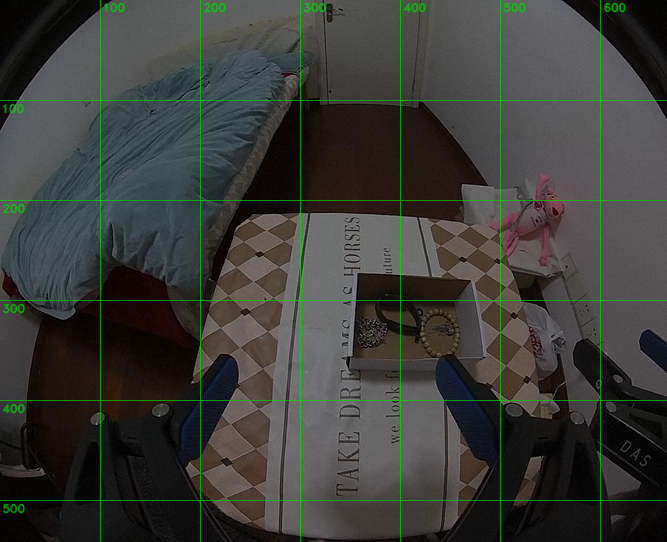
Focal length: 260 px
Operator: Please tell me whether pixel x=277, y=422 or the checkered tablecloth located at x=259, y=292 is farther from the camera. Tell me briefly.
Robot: The farther one is the checkered tablecloth located at x=259, y=292.
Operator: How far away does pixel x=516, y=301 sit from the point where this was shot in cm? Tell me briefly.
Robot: About 39.1 centimeters from the camera.
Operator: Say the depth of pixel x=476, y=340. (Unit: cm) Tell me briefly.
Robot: It's 30.5 centimeters away.
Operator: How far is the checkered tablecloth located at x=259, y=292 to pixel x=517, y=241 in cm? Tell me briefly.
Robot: My estimate is 91.8 centimeters.
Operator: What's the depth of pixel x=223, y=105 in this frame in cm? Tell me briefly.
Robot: The camera is 64.7 centimeters from pixel x=223, y=105.
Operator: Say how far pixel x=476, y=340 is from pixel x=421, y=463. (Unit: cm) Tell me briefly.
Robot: Somewhere around 18.6 centimeters.
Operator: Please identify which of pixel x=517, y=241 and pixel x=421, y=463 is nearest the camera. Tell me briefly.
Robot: Pixel x=421, y=463 is closer to the camera.
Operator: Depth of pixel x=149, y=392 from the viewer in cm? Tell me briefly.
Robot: I'd say 70.8 centimeters.
